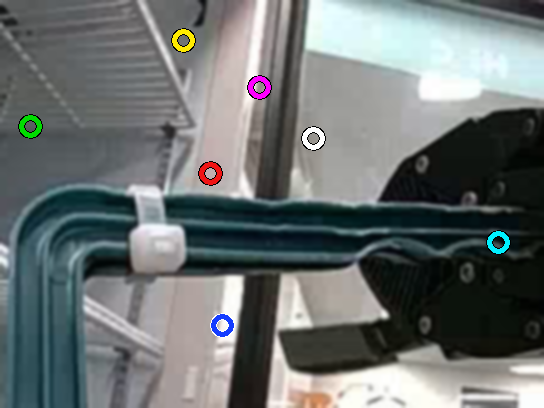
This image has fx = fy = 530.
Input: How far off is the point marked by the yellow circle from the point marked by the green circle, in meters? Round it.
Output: 0.25
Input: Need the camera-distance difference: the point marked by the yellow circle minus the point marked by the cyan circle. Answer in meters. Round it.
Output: 0.60
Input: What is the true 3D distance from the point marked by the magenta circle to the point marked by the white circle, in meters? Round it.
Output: 0.10
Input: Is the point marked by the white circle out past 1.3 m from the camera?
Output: No.
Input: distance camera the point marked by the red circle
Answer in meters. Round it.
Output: 0.65
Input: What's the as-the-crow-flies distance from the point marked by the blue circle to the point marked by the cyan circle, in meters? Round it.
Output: 0.48
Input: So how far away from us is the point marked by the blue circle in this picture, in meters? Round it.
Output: 0.58
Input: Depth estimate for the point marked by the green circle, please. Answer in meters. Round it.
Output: 0.72
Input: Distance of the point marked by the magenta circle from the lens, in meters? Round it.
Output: 0.71
